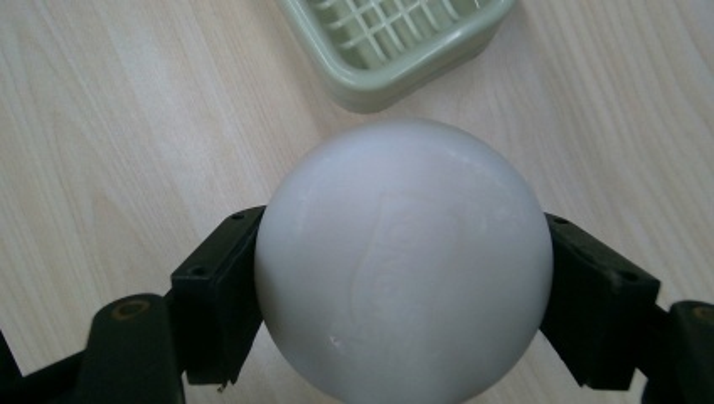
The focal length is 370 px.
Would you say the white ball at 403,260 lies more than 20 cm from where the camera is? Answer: No.
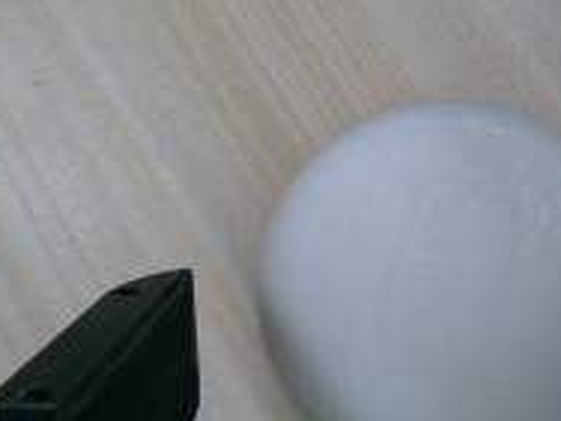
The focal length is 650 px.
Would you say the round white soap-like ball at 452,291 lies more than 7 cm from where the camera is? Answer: Yes.
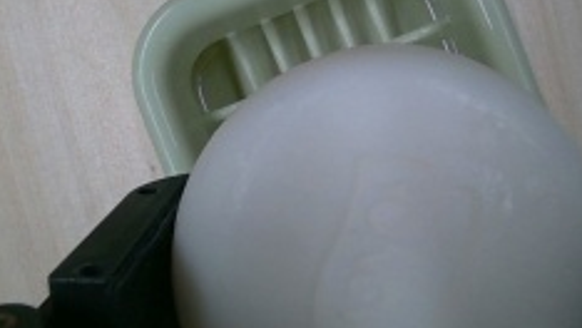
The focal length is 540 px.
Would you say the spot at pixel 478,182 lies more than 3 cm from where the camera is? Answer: Yes.
